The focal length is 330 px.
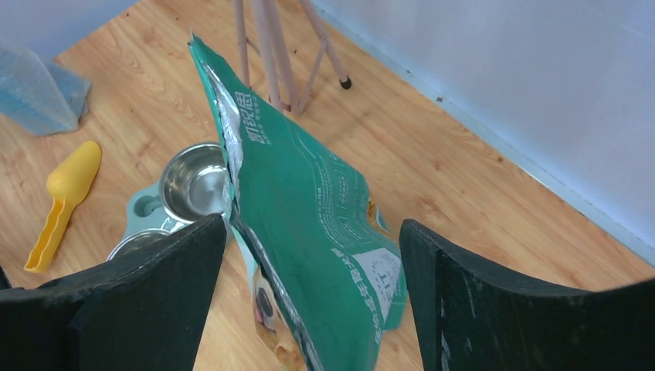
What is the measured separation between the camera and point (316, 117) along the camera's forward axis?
1.920 feet

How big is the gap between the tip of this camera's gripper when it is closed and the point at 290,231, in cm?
3.3

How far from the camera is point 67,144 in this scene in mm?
602

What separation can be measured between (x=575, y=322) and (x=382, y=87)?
58.7 centimetres

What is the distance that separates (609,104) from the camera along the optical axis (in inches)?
15.20

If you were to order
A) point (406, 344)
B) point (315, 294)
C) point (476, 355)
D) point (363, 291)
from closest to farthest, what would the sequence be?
1. point (476, 355)
2. point (315, 294)
3. point (363, 291)
4. point (406, 344)

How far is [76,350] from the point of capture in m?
0.061

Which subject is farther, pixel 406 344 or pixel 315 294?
pixel 406 344

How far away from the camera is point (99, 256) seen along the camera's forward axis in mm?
524

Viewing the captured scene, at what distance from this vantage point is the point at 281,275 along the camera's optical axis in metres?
0.154

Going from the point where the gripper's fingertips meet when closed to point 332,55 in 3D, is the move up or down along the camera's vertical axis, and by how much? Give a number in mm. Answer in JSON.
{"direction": "up", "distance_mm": 212}

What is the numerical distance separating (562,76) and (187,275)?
18.80 inches

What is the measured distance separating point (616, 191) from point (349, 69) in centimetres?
45.4

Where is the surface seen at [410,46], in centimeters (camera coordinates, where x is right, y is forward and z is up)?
(14.9, 56.8, 23.5)

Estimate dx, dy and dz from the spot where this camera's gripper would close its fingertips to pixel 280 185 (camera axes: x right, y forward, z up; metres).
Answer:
(-0.019, 0.040, 0.017)

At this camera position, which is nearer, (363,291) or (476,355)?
(476,355)

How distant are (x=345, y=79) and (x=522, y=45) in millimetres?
266

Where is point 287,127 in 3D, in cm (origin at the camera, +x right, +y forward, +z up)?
(-2.4, 21.6, 3.6)

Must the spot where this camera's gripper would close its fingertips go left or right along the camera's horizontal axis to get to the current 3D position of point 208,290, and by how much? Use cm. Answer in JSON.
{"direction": "left", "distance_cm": 3.9}

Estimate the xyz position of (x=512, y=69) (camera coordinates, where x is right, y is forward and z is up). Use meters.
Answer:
(0.258, 0.450, 0.156)

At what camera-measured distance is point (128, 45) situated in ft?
2.222

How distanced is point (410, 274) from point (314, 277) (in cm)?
6.3

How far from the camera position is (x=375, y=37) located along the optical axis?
62.2 cm

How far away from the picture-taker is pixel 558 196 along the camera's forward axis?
506mm

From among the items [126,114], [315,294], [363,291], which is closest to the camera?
[315,294]

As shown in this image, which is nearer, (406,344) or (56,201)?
(406,344)

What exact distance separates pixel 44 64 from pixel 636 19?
2.681 feet
